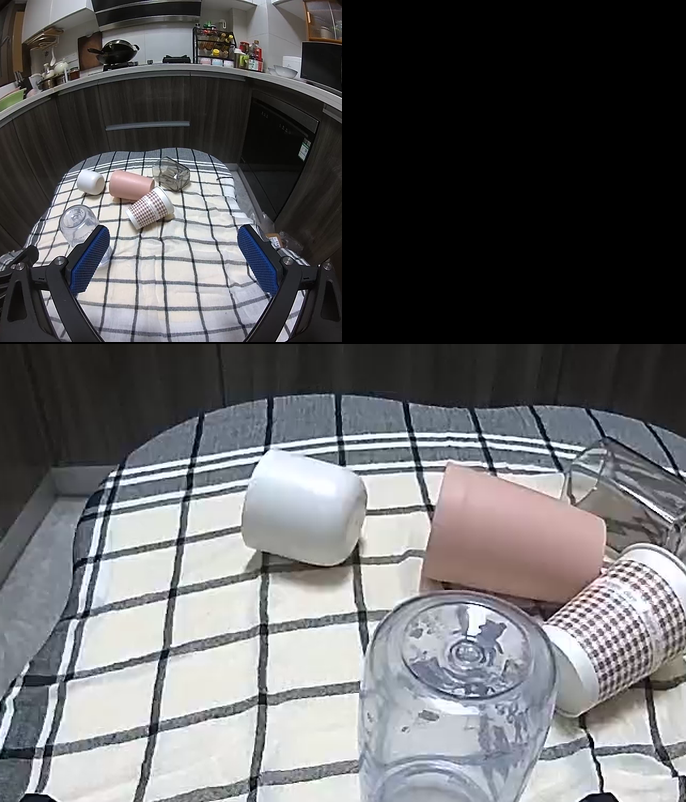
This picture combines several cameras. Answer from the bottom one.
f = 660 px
Planning a pinch grasp: is the white cup at [307, 507] narrower than the 15 cm finger gap? (yes/no)
=> yes
Where along the depth axis is the pink cup at [513, 548], counting from the camera, in cm? Digits only.
=> 36.8
Find the distance between the pink cup at [513, 548] and the white cup at [307, 507]. Report lengths in cm. Digits only.
=> 12.5
